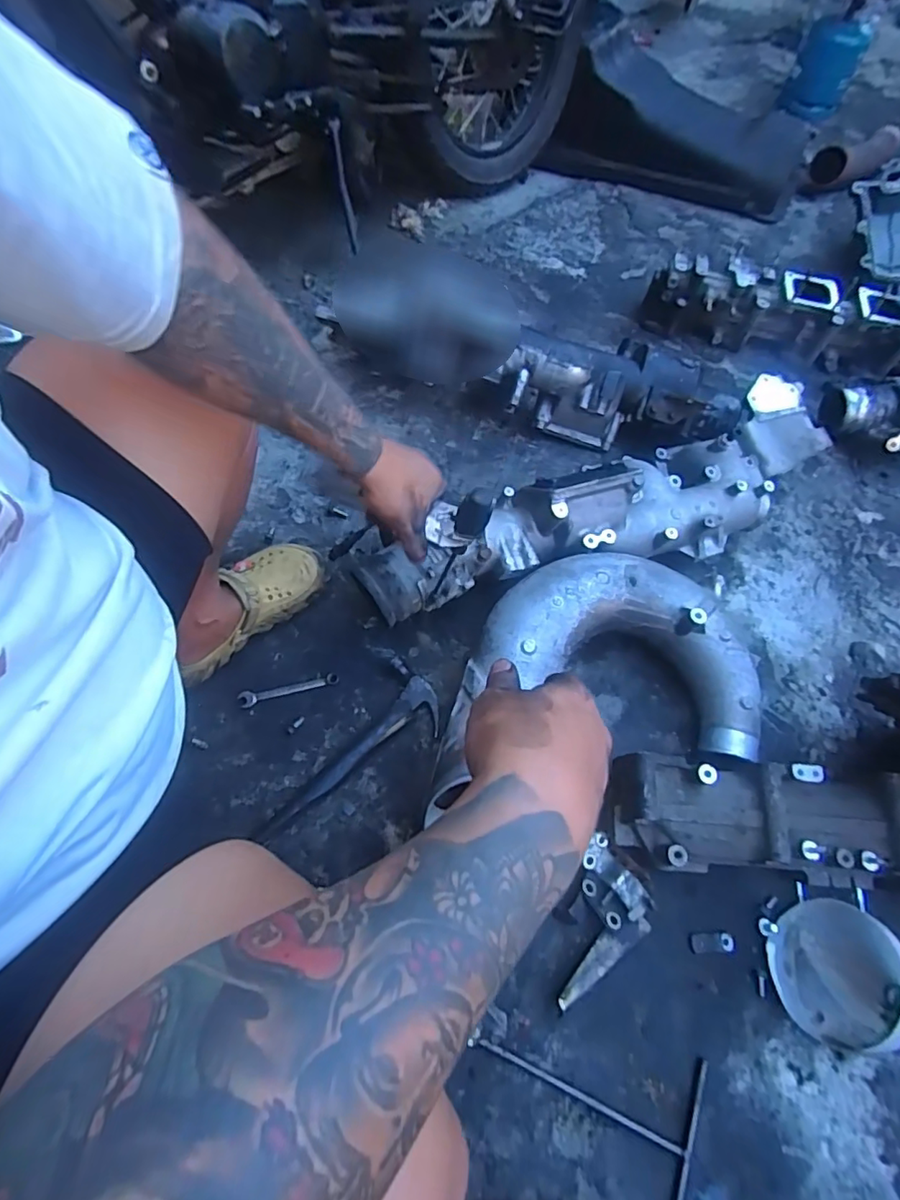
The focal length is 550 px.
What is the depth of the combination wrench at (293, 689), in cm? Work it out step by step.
Edges: (237, 702), (337, 680)
Actual span across the line of sight: about 14.8 cm
Span in pixels = sqrt((337 - 237)^2 + (702 - 680)^2) = 102 px
Distance from the camera = focal length * actual span / span in pixels = 550 * 14.8 / 102 = 79.8 cm
